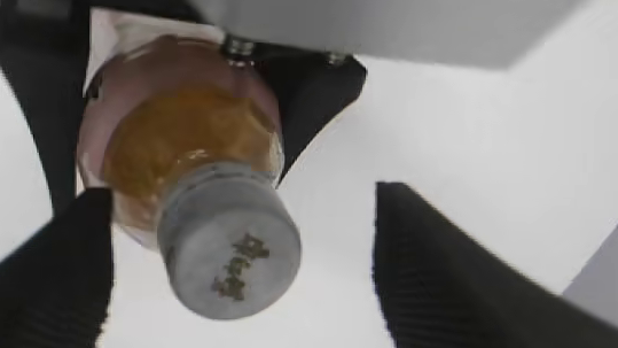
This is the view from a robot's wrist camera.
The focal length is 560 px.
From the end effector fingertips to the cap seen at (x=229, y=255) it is 0.6 cm.
